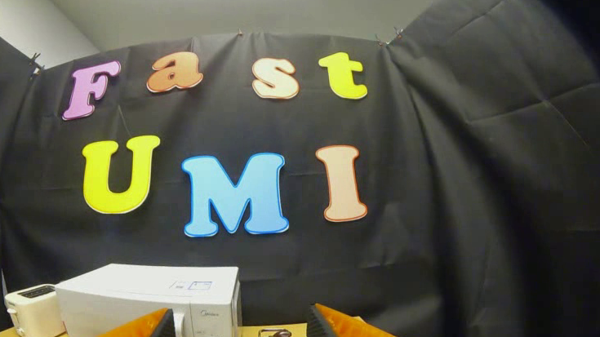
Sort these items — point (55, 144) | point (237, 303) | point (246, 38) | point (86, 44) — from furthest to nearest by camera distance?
1. point (86, 44)
2. point (246, 38)
3. point (55, 144)
4. point (237, 303)

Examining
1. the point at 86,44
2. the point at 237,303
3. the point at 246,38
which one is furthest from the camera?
the point at 86,44

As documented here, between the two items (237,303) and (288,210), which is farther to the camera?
(288,210)

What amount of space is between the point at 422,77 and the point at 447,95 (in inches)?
6.66

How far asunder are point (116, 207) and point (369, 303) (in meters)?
1.00

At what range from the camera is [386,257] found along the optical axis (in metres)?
0.88

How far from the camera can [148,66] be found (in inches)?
37.00

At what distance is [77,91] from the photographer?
0.81 meters

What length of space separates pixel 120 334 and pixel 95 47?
2.90 m

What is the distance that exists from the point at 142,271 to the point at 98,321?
0.786 ft

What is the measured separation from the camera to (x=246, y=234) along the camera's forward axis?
2.700 feet

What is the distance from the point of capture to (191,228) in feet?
2.58

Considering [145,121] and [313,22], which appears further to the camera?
[313,22]

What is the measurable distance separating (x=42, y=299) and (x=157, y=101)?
35.25 inches

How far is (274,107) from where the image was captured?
98.8 cm

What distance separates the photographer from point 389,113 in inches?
41.47

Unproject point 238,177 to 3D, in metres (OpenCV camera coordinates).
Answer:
(-0.208, 0.034, 0.872)

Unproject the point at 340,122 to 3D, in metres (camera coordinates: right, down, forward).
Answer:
(0.163, -0.206, 1.022)

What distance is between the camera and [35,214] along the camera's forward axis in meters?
0.62

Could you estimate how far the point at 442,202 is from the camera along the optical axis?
85.4 cm

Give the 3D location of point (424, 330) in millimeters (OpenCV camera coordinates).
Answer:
(519, 641, 725)

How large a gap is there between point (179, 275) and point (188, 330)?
0.22m
